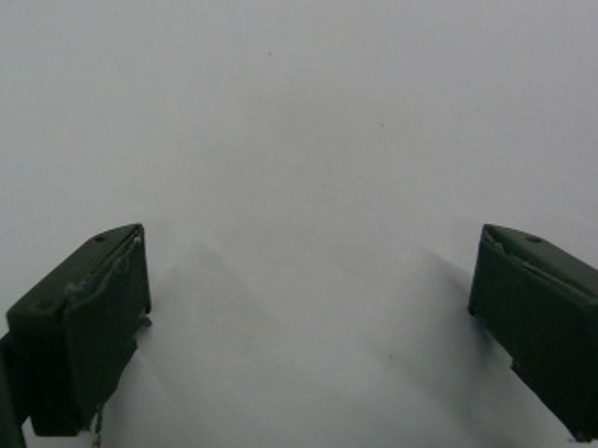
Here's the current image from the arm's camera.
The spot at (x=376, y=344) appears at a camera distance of 11 cm.
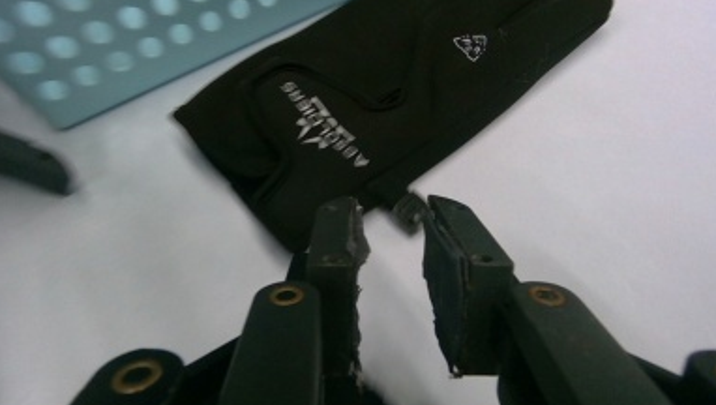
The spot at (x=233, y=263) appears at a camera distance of 15 cm.
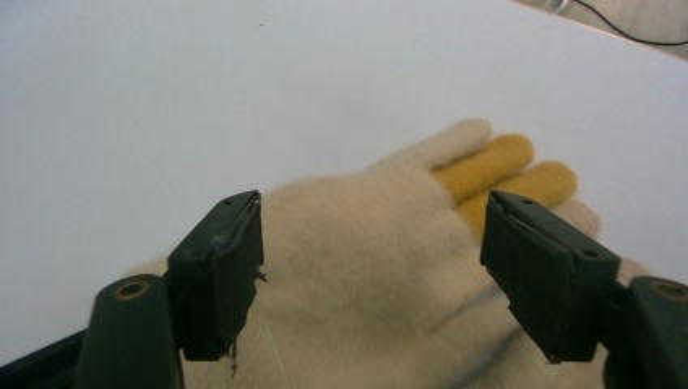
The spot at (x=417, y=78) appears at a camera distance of 21 cm.
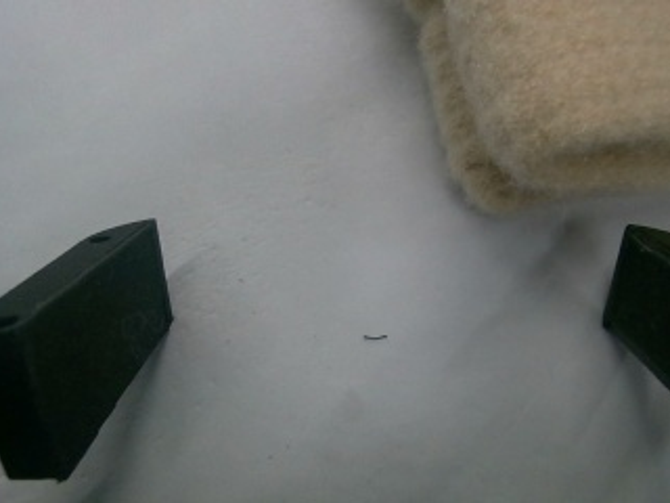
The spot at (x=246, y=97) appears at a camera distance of 12 cm.
